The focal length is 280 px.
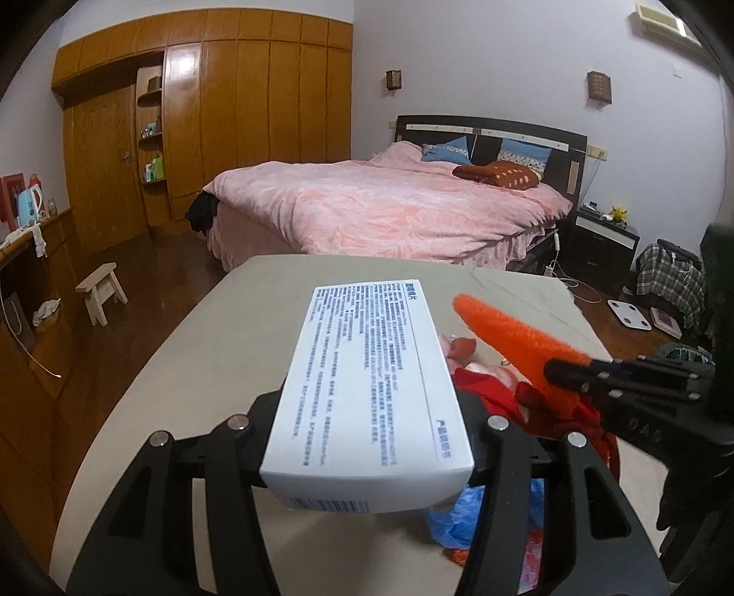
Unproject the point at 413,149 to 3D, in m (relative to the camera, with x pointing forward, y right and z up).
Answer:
(2.299, 0.403, 1.386)

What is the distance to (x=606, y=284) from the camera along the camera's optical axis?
1.392 m

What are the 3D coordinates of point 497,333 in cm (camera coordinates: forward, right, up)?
(20.7, 10.2, -2.6)

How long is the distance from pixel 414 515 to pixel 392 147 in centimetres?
277.1

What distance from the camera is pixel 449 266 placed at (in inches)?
17.93

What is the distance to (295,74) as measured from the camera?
7.778 ft

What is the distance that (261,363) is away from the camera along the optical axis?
26.2 centimetres

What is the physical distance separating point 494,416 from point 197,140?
3.102 meters

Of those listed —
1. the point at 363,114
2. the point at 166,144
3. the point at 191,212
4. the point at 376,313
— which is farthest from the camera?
the point at 363,114

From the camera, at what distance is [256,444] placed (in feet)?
0.225

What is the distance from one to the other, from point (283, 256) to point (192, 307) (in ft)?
3.696

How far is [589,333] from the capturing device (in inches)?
11.83

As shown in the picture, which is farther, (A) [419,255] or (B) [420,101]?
(B) [420,101]

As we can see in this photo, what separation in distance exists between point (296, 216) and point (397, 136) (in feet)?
8.514

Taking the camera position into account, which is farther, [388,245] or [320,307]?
[388,245]

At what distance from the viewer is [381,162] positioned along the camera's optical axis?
2.266 m

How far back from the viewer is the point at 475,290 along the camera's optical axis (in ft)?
1.278
